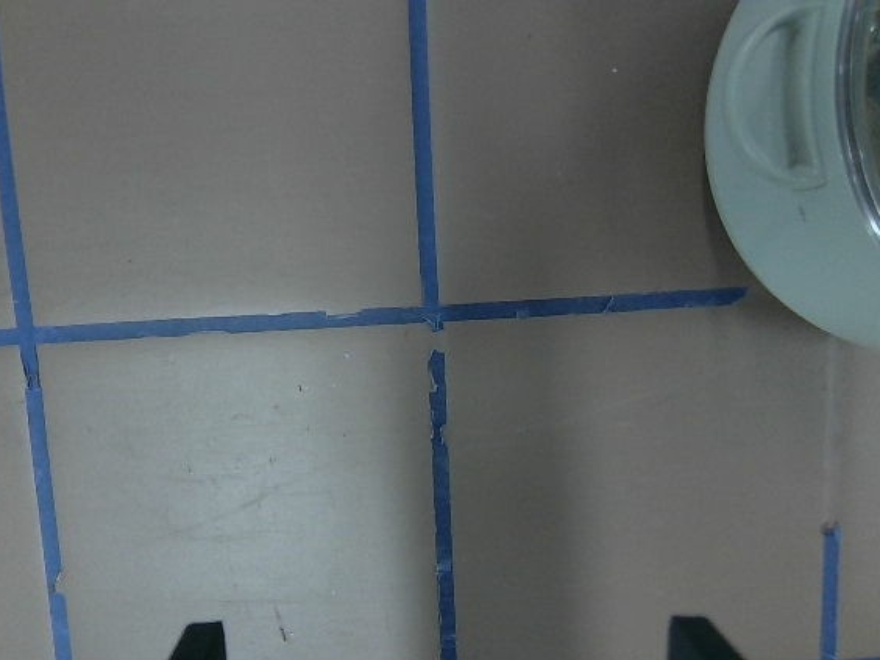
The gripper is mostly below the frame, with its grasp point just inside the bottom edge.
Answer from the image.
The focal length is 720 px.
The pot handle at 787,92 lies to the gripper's right.
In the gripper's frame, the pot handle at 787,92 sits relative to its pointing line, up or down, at 16.8 centimeters up.
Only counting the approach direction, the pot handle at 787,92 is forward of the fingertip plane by 18.4 centimeters.
